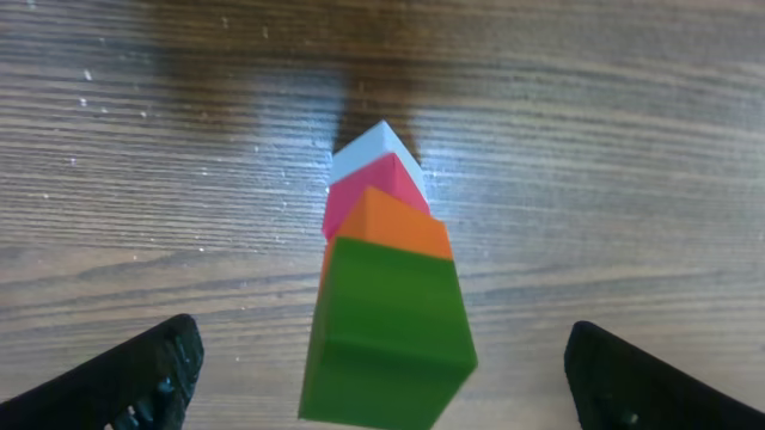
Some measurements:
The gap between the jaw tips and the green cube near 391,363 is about 3.1 cm.
